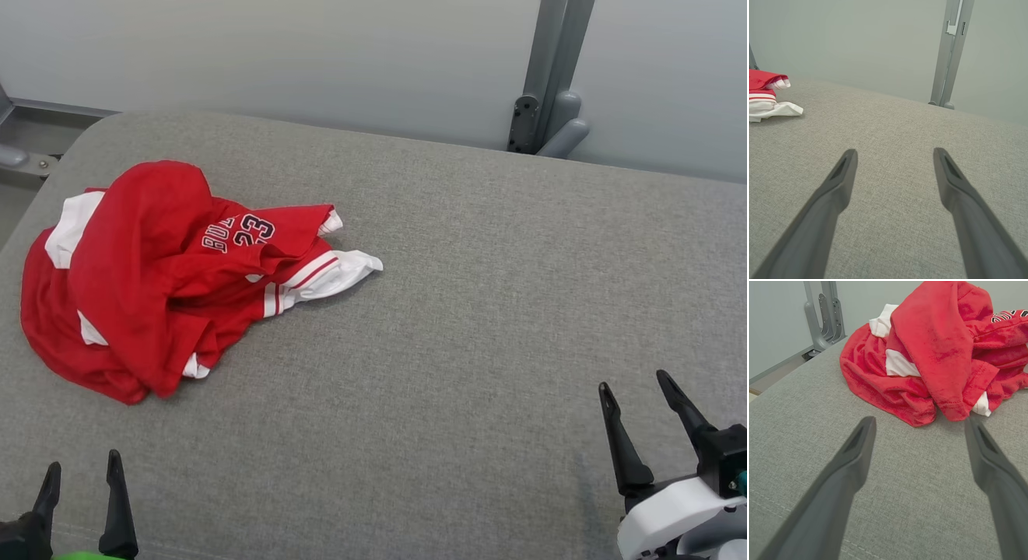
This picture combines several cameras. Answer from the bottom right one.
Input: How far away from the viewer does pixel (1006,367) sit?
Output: about 24.1 centimetres
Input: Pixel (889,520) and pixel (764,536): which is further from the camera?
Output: pixel (764,536)
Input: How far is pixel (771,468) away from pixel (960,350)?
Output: about 19.8 centimetres
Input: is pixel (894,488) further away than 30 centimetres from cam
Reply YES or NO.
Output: NO
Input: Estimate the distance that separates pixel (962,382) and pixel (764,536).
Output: about 21.5 centimetres
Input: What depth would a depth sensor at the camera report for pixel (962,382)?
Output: about 19.2 centimetres
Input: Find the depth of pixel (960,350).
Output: about 19.4 centimetres
